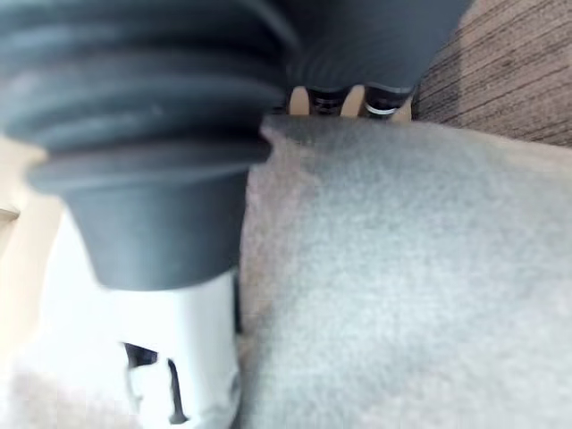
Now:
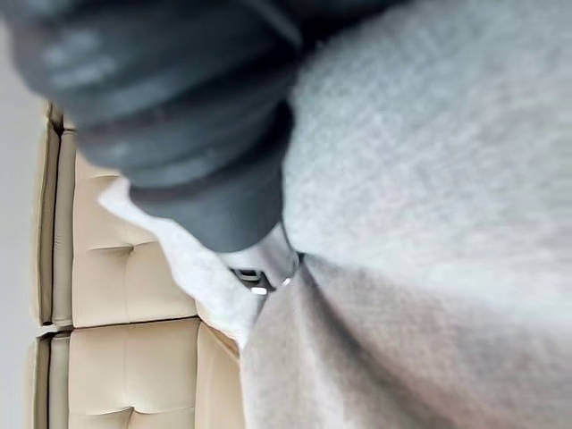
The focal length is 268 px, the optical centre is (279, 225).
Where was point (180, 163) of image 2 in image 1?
moved
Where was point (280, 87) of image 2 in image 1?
moved
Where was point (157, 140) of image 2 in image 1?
moved
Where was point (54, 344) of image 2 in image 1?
out of view
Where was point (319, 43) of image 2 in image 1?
moved
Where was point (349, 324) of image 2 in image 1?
out of view
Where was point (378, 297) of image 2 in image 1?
out of view
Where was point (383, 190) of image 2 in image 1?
moved
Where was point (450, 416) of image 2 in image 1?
out of view
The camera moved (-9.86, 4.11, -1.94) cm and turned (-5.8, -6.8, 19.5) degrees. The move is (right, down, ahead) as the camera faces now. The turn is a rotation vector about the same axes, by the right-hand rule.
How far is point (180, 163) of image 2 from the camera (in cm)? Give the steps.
Match in image 1: it moved, so can't triangulate
Depth ≈ 6.8 cm
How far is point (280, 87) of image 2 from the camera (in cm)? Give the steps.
Match in image 1: it moved, so can't triangulate
Depth ≈ 7.6 cm
